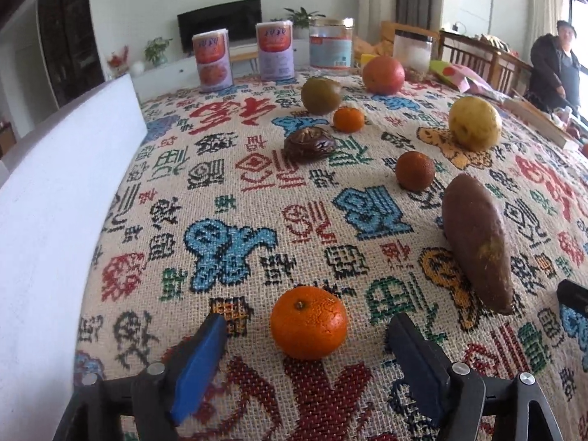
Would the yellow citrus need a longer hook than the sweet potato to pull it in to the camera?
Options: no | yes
yes
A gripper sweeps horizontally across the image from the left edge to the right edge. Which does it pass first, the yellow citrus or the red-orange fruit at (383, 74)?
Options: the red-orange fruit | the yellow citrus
the red-orange fruit
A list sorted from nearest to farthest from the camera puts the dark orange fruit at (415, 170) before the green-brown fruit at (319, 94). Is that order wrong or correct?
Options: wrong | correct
correct
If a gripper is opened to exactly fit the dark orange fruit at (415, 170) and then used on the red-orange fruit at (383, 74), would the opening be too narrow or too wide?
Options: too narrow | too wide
too narrow
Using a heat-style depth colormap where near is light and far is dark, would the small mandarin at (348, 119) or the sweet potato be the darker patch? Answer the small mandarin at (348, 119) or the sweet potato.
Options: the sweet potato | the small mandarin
the small mandarin
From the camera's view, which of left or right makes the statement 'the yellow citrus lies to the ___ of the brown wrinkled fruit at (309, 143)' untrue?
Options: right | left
left
